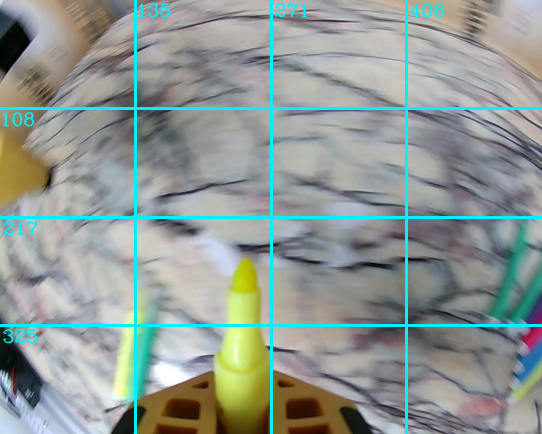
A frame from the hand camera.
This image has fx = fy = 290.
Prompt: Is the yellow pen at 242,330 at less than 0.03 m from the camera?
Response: no

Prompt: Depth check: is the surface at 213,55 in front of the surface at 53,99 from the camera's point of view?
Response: yes

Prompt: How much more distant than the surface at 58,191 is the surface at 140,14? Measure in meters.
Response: 0.128 m

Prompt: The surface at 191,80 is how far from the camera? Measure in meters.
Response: 0.329 m

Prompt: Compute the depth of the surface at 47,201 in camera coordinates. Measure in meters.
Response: 0.338 m

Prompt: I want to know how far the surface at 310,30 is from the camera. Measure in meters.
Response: 0.311 m

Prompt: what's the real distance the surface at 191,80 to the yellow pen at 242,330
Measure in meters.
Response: 0.344 m

